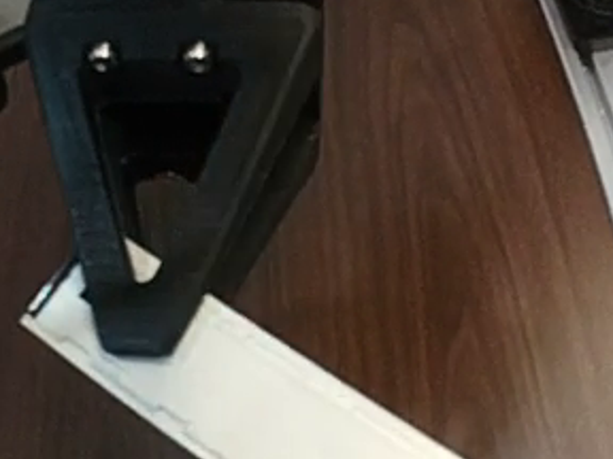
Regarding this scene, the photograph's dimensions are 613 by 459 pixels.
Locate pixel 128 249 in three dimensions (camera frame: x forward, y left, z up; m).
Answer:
(0.147, 0.037, -0.004)

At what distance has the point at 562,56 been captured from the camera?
1.324 feet

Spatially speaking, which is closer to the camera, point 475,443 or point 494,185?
point 475,443

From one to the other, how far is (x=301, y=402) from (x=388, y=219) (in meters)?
0.25

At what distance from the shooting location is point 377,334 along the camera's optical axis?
35.3 centimetres

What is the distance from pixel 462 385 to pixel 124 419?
178mm

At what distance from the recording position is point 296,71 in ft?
0.48

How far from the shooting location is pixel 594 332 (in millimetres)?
324

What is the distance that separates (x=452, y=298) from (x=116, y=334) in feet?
0.79

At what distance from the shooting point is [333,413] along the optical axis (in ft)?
0.46

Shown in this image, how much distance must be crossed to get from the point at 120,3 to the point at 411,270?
24.6cm

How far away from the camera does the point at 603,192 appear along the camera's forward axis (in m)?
0.36

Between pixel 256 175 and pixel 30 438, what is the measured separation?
0.30 m

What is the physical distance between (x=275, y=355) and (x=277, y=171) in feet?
0.19

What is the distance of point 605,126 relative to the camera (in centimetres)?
37.6

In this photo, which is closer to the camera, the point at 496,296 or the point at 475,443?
the point at 475,443

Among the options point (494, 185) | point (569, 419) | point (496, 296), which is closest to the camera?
point (569, 419)

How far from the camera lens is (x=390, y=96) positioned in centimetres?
42.1

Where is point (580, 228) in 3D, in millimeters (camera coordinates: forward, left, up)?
(352, -141, 1)

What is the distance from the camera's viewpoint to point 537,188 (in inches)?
14.49

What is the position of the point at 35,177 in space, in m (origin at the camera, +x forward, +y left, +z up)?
(0.468, 0.186, 0.037)

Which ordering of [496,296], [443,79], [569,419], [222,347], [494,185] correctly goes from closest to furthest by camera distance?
[222,347], [569,419], [496,296], [494,185], [443,79]
